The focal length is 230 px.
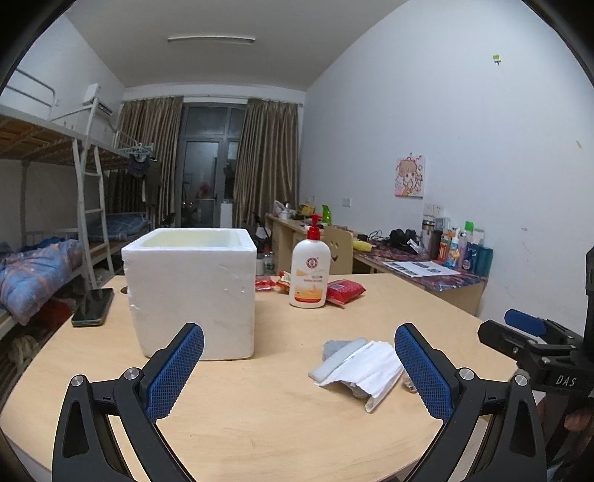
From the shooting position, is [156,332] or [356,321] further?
[356,321]

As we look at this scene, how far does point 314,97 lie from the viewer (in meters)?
3.019

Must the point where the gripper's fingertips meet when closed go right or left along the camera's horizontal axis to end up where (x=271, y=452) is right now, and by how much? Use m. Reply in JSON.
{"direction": "left", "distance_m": 0.025}

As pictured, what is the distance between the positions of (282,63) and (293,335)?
3706 mm

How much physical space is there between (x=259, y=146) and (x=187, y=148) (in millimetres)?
1256

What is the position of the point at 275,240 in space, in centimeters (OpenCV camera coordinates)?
(-30.3, -23.1, 295.7)

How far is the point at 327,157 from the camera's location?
2.718 metres

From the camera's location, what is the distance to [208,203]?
3.588m

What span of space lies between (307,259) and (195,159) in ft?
12.360

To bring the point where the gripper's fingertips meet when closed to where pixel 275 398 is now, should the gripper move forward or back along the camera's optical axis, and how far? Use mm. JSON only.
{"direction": "forward", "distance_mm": 102}

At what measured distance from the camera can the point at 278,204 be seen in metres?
3.129

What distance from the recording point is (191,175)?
3383mm

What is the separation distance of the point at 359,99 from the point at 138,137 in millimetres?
3418

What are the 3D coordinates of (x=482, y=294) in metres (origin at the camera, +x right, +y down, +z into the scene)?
(0.967, 0.195, 0.905)

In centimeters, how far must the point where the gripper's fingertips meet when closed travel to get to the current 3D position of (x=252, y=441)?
15.6

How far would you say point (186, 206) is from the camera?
3.483 meters

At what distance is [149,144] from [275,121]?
2.167 m

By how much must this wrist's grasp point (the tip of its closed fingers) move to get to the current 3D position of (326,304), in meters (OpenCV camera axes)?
(0.065, 0.072, 0.382)

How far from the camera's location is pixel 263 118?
3.323 m

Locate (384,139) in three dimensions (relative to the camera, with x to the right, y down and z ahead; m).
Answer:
(0.725, -0.994, 1.644)

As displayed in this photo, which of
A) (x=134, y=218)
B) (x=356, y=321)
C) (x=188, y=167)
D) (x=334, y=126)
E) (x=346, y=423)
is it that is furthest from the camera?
(x=188, y=167)

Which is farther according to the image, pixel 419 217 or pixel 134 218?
pixel 134 218

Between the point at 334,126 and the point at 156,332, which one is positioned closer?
the point at 156,332

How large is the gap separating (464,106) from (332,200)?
6.141 ft

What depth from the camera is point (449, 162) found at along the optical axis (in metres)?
1.073

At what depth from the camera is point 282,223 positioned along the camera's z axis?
2.488 meters

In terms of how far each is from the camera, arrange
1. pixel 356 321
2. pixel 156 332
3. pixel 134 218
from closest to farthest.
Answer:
pixel 156 332 → pixel 356 321 → pixel 134 218
